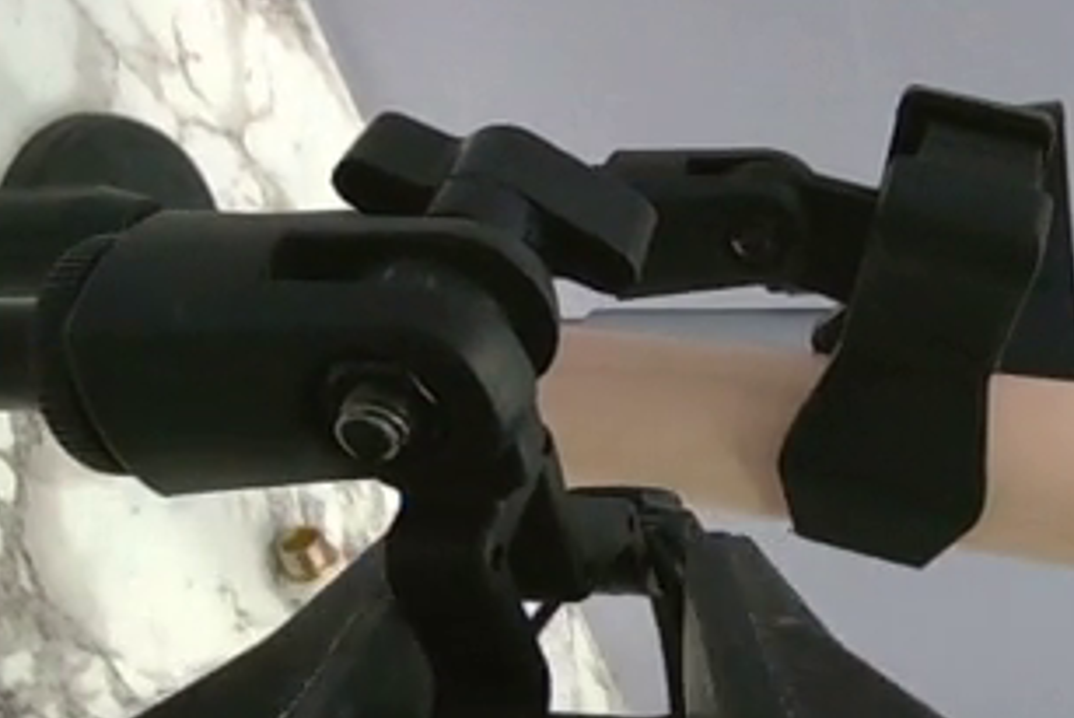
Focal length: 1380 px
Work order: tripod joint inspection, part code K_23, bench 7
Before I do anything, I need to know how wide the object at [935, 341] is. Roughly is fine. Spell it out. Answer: three centimetres
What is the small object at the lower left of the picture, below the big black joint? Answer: A brass-coloured ring or fitting
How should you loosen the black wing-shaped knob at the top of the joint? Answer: Grip both wings and turn it slowly while supporting the arm so it doesn't drop.
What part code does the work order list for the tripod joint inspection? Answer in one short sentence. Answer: The part code listed is K_23.
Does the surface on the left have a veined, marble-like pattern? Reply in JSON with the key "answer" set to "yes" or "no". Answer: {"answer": "yes"}
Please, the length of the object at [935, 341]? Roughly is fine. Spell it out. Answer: eight centimetres
